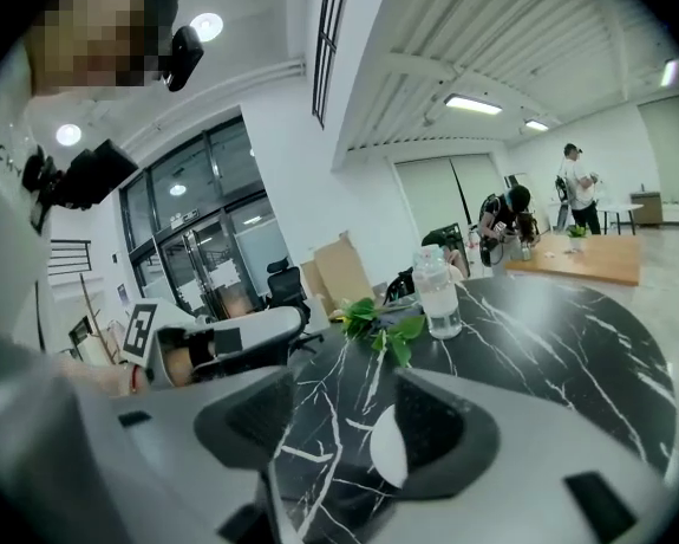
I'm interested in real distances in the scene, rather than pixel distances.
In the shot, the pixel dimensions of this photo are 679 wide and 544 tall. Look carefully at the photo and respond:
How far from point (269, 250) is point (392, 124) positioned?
299.8 centimetres

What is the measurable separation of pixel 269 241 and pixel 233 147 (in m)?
2.125

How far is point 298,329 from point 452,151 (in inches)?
203.99

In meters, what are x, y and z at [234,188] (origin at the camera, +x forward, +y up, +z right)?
(2.947, 1.585, -1.972)

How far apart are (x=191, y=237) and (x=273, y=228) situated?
1.674 meters

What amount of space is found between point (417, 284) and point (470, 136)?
16.863 ft

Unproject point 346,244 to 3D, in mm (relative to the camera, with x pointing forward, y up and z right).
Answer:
(2937, 461, 118)

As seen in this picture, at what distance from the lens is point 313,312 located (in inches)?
99.58

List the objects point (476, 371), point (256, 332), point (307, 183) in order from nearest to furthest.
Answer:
1. point (256, 332)
2. point (476, 371)
3. point (307, 183)

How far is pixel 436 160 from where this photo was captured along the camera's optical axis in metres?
3.495

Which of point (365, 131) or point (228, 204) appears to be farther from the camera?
point (228, 204)

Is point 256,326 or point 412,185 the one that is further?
point 412,185

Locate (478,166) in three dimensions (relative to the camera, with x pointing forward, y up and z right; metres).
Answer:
(3.618, 2.836, 3.635)

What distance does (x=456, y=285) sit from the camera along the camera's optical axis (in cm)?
59.2

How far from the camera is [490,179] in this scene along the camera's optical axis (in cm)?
368.0

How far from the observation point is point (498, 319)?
0.320 meters

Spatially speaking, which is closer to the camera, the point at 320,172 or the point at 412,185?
the point at 320,172

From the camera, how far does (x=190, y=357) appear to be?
118mm

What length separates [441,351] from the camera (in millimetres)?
323

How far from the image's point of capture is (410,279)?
1.076 meters

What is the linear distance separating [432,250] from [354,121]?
2.252m

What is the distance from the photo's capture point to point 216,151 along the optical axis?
2.838m

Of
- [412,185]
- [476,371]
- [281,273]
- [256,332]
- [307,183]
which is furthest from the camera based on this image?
[412,185]
